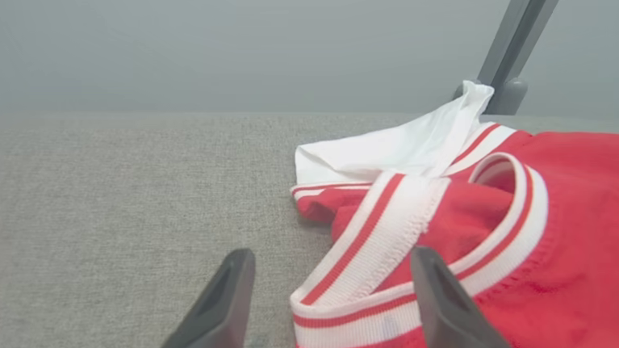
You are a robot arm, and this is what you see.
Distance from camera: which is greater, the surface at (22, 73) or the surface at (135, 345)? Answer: the surface at (22, 73)
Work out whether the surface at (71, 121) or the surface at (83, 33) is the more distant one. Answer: the surface at (83, 33)
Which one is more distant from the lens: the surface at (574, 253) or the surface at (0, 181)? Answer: the surface at (0, 181)
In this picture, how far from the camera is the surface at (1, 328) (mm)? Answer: 145 mm
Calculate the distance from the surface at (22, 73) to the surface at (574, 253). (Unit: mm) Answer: 560 mm
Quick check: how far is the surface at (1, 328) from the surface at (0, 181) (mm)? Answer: 90 mm
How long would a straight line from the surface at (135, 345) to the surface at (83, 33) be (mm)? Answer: 421 mm
